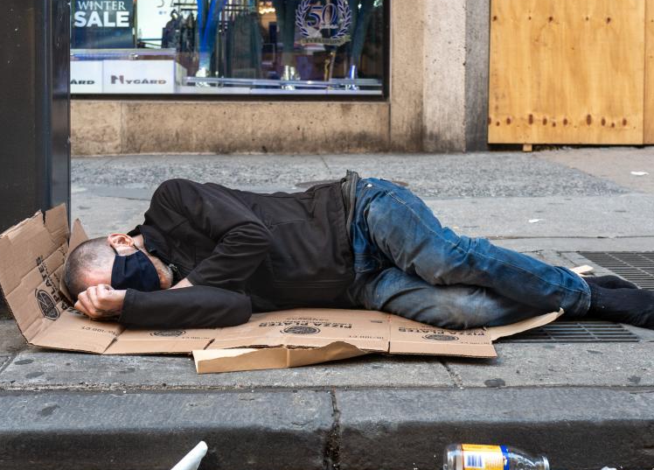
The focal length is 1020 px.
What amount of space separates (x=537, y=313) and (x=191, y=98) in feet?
20.7

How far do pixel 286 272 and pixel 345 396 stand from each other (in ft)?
2.62

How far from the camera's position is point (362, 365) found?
3.33 meters

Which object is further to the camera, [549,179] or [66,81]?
[549,179]

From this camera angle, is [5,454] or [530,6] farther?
[530,6]

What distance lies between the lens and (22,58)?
145 inches

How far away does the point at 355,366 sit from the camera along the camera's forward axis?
332 centimetres

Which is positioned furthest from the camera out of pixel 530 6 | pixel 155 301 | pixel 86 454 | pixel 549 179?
pixel 530 6

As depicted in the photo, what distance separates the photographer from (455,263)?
3.54m

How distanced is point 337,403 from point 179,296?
80 centimetres

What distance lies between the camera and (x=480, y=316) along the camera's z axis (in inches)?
143

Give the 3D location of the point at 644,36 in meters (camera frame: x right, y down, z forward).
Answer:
(2.89, -1.80, 9.16)

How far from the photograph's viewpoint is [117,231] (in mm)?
5674

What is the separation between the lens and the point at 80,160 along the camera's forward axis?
8912 millimetres

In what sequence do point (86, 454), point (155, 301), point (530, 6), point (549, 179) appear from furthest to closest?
point (530, 6), point (549, 179), point (155, 301), point (86, 454)

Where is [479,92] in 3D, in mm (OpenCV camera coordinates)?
(1398, -1306, 9302)

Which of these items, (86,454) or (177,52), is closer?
(86,454)

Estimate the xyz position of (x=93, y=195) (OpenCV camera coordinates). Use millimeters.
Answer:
(-1574, -265, 6938)

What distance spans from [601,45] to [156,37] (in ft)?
13.5

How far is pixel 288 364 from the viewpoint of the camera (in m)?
3.29

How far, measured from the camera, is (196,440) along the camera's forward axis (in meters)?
2.83

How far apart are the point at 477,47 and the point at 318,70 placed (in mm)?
1507

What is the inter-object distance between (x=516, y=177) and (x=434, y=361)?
457 centimetres
